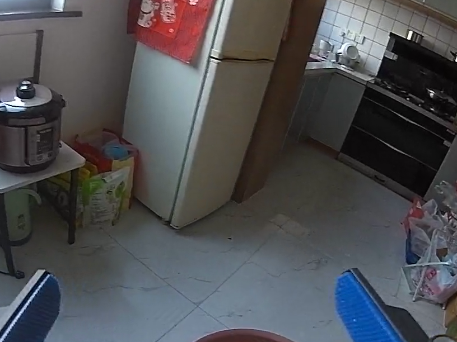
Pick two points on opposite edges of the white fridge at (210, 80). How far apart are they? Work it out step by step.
Real size ~ 64.5 cm
Endpoints: (134, 57), (262, 97)
Size in pixels = sqrt((262 - 134)**2 + (97 - 57)**2) = 134 px
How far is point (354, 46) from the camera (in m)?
2.999
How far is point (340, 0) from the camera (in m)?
3.024
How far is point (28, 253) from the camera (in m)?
1.332
